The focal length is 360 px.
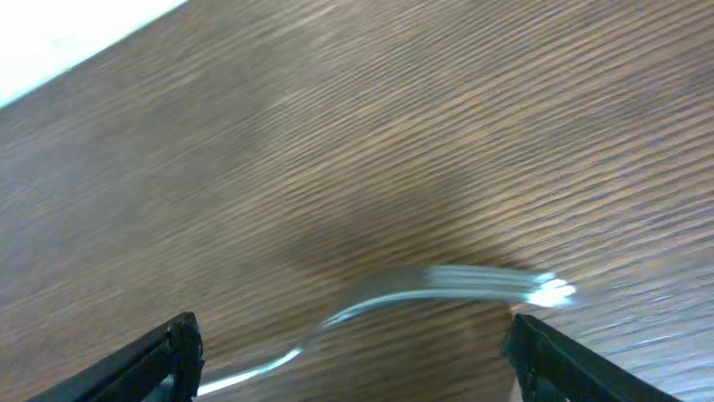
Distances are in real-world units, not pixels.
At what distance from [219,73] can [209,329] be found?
0.091 meters

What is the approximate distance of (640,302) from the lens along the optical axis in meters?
0.092

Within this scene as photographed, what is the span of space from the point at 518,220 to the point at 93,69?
17.5cm

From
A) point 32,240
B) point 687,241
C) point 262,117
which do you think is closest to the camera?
point 687,241

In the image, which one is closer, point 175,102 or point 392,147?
point 392,147

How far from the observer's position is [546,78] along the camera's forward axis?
105 millimetres

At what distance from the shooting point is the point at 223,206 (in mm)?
126

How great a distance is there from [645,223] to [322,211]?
0.293 feet

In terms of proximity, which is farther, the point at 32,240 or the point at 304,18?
the point at 32,240

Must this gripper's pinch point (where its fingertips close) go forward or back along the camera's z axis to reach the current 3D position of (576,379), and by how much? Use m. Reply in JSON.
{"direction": "back", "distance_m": 0.027}

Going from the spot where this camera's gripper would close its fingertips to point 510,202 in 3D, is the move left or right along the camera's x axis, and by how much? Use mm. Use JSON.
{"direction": "right", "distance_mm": 45}

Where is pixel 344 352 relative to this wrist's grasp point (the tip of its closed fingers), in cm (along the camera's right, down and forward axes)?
(-0.3, 1.1, 1.4)

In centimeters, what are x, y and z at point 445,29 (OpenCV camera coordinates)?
(2.9, -5.4, 11.5)

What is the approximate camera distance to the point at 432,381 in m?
0.102

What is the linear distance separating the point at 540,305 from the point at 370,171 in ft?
0.201

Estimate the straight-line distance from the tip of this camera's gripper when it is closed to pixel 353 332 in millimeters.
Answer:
15

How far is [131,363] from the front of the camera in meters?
0.067

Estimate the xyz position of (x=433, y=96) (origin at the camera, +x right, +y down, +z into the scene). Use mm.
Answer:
(25, -32, 113)

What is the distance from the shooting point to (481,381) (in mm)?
99

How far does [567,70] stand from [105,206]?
167 mm

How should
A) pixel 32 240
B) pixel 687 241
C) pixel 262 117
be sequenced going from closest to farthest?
1. pixel 687 241
2. pixel 262 117
3. pixel 32 240

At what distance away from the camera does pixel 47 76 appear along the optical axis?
0.160 m

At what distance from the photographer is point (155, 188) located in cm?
13.4

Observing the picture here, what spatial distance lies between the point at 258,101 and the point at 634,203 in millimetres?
119

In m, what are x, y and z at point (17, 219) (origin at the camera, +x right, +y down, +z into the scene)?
(-0.142, 0.008, 0.152)

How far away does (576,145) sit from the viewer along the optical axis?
0.331ft

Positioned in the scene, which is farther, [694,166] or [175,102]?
[175,102]
